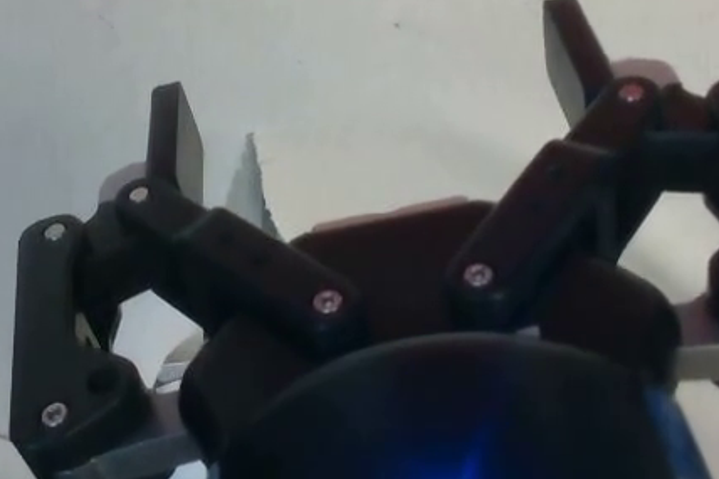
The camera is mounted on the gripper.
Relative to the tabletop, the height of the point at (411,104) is 0.0cm.
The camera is 46.7cm above the tabletop.
